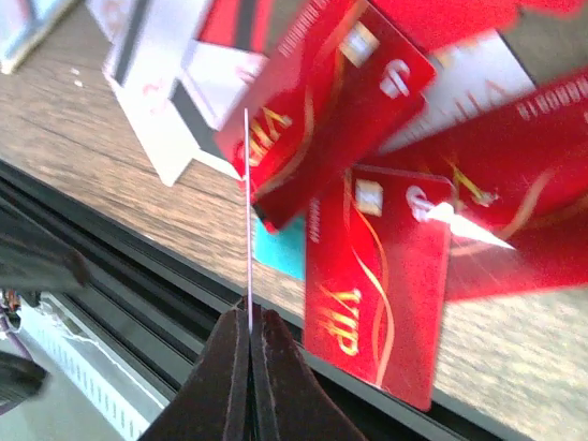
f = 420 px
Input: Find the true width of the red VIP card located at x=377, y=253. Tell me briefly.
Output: The real width of the red VIP card located at x=377, y=253 is roughly 5 centimeters.
